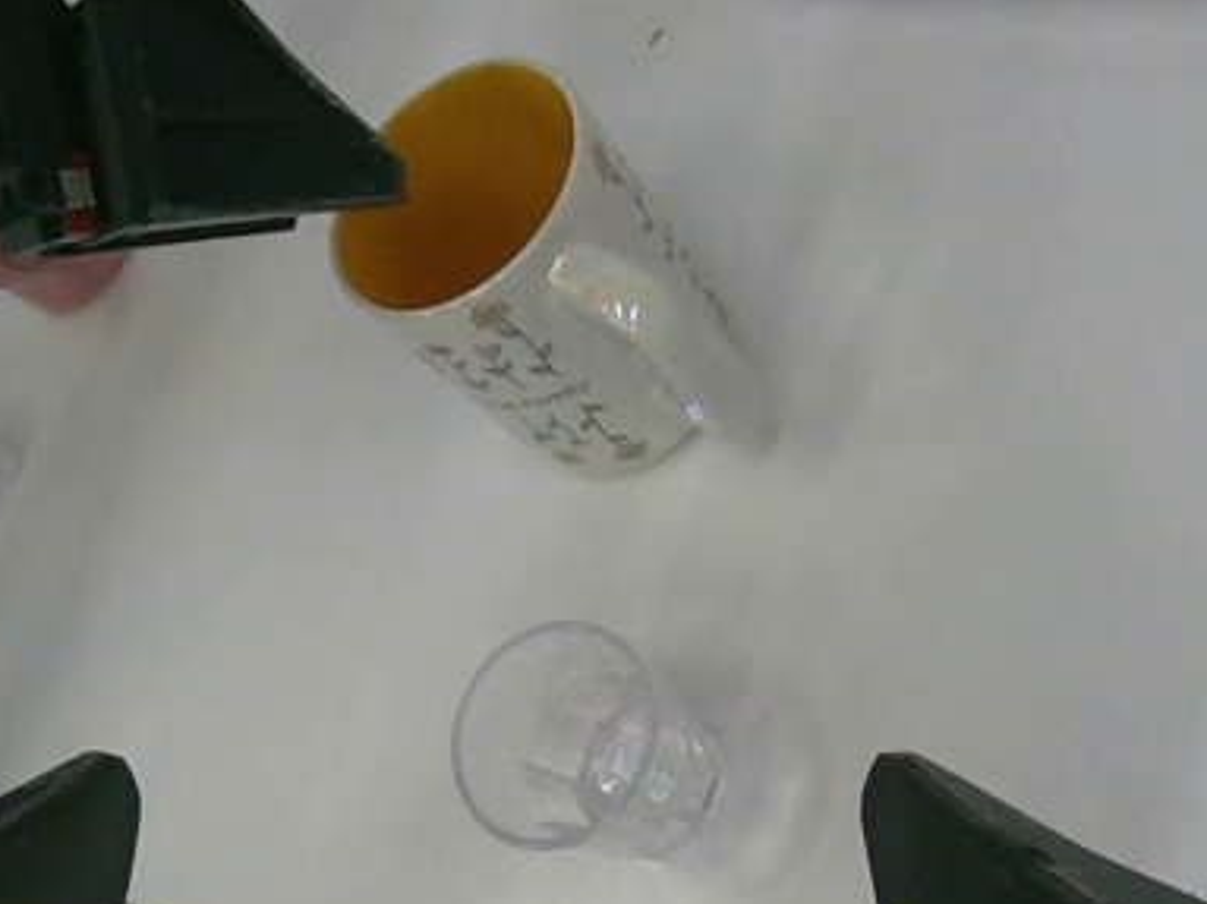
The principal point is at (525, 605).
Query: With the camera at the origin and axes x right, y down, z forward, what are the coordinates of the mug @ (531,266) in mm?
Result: (1, -92, 335)
